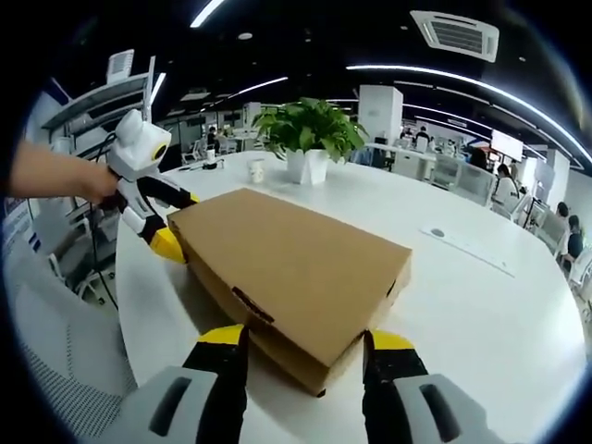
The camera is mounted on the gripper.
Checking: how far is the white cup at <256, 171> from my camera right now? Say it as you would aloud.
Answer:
Sixty-seven centimetres.
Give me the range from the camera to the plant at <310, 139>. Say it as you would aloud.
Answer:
Forty-nine centimetres.
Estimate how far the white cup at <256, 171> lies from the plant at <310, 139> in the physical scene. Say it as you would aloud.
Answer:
Twenty-six centimetres.
